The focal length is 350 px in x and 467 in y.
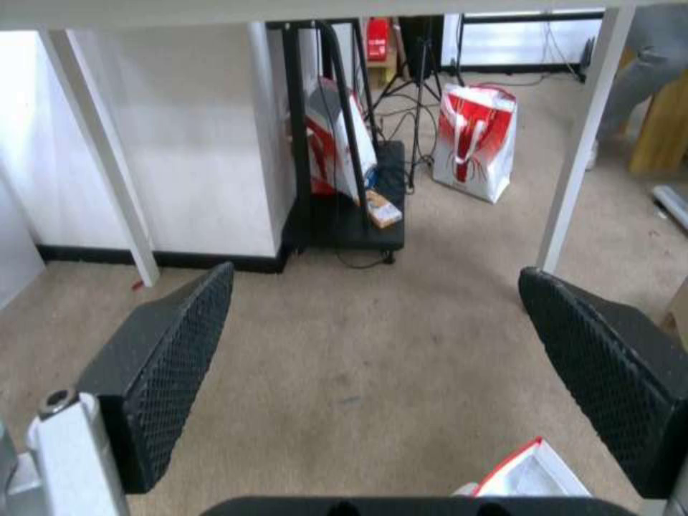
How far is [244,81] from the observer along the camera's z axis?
0.906m

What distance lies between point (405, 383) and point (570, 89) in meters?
2.358

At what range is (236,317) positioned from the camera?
1035mm

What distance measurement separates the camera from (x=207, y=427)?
803 mm

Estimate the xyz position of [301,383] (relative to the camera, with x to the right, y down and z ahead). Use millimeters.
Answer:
(-113, 233, 876)

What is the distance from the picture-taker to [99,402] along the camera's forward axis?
64mm

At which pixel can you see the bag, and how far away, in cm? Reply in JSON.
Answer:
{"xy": [534, 474], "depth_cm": 43.5}

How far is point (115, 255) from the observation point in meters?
1.219

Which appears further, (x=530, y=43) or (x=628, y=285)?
(x=530, y=43)

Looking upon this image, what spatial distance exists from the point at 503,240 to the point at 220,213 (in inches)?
38.53

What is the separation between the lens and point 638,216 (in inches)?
52.22

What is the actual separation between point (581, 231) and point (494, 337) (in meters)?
0.603

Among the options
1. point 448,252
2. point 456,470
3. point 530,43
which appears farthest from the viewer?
point 530,43

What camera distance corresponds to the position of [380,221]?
1181mm

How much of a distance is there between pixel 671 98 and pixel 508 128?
0.772 metres

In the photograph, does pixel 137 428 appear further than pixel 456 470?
No

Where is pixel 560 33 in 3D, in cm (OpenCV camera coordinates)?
(155.4, -123.7, 249.0)

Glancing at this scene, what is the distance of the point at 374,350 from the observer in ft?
3.079
